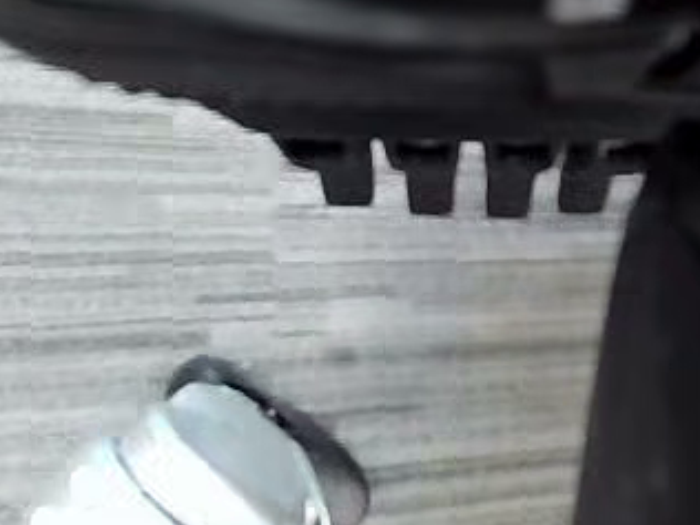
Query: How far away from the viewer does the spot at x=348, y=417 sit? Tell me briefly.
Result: From the lens, the spot at x=348, y=417 is about 58.5 centimeters away.
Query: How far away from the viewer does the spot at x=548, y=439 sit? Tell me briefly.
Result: From the lens, the spot at x=548, y=439 is about 59.1 centimeters away.
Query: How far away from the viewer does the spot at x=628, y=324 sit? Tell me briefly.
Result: From the lens, the spot at x=628, y=324 is about 5.9 centimeters away.
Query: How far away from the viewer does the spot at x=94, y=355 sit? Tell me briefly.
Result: From the lens, the spot at x=94, y=355 is about 58.3 centimeters away.
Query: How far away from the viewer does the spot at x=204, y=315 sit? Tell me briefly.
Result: From the lens, the spot at x=204, y=315 is about 59.8 centimeters away.
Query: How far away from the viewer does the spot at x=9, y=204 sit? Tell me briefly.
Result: From the lens, the spot at x=9, y=204 is about 60.8 centimeters away.
